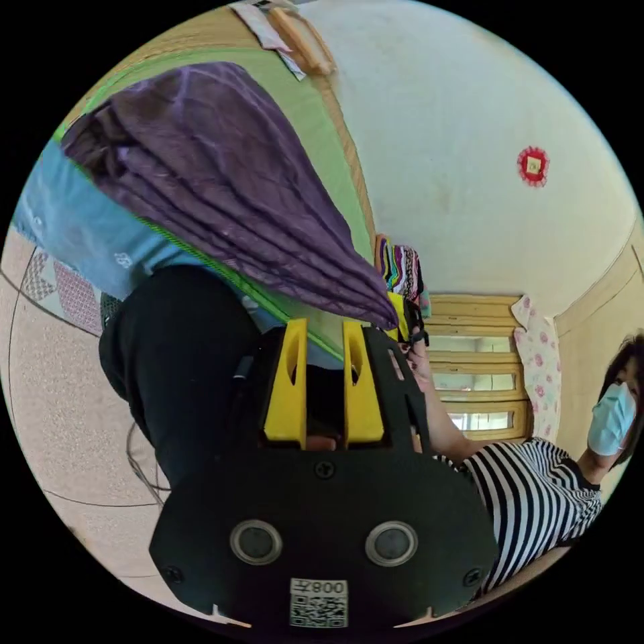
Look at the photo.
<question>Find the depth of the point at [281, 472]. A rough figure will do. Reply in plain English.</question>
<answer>Roughly 5 centimeters.</answer>
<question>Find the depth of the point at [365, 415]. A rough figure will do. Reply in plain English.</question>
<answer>Roughly 7 centimeters.</answer>
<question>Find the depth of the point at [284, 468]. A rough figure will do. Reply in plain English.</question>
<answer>Roughly 5 centimeters.</answer>
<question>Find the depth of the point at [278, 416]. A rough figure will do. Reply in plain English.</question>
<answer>Roughly 7 centimeters.</answer>
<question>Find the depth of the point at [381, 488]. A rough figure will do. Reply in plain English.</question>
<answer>Roughly 4 centimeters.</answer>
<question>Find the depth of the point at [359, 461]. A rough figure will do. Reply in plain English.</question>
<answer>Roughly 5 centimeters.</answer>
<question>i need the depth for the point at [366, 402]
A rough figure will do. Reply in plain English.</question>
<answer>Maybe 7 centimeters.</answer>
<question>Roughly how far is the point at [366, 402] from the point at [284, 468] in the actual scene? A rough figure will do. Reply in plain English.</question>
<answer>roughly 4 centimeters</answer>
